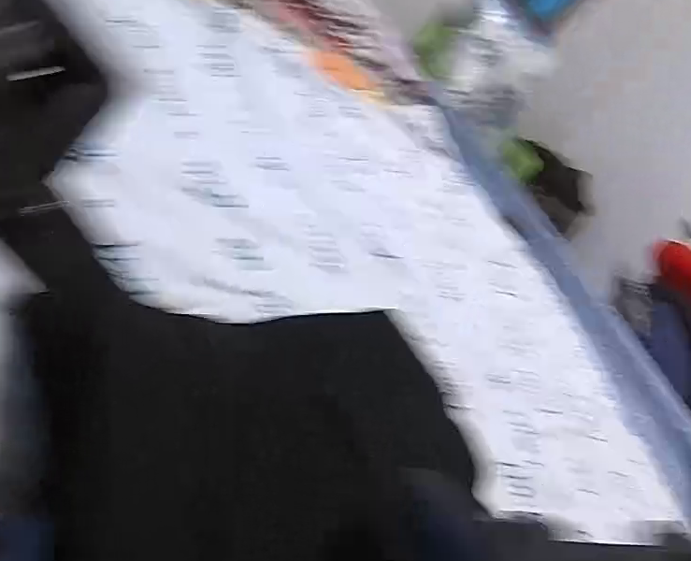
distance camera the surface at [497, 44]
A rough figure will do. Around 226 centimeters
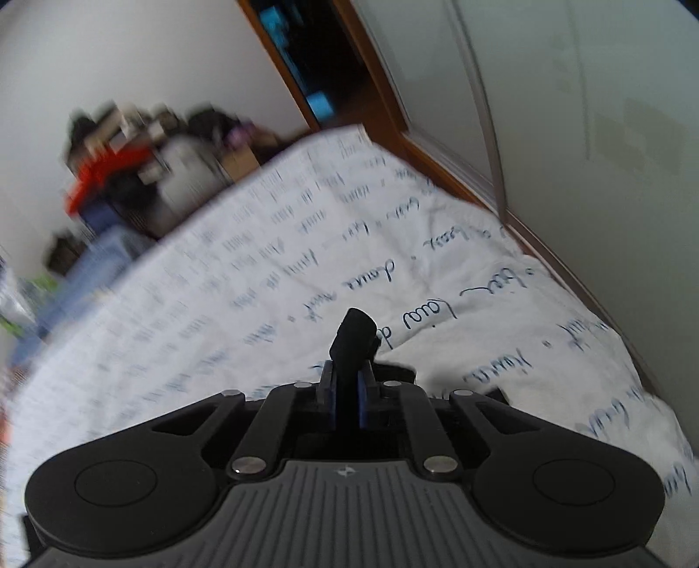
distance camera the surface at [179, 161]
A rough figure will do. Around 169 centimeters
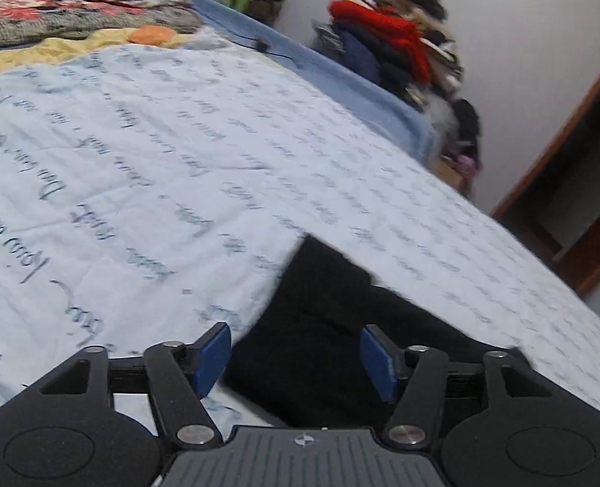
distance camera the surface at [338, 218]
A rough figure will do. Around 43 centimeters
